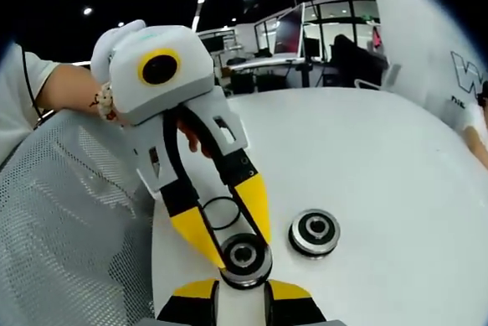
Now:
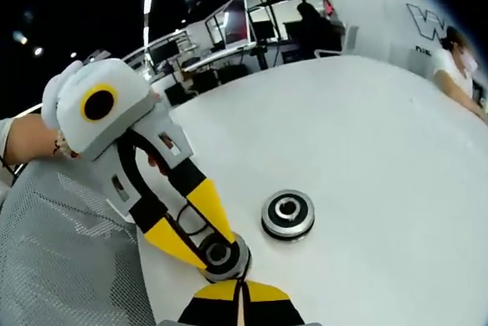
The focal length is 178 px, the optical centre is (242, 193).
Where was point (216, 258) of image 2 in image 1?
[239, 258]
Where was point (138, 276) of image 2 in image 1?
[144, 256]
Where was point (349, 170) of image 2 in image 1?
[373, 205]
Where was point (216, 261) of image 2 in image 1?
[239, 261]
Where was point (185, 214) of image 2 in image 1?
[214, 207]
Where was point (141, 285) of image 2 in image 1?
[145, 266]
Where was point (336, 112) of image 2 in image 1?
[370, 147]
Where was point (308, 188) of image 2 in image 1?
[334, 213]
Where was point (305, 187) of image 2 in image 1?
[332, 211]
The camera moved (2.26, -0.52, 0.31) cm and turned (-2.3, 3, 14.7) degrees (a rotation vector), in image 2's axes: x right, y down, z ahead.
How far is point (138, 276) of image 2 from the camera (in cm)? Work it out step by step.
Match in image 1: (144, 256)
Lens distortion: too large to triangulate
Depth: about 16.6 cm
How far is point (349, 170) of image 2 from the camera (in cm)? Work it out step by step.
Match in image 1: (373, 205)
Lens distortion: too large to triangulate
Depth: about 16.2 cm
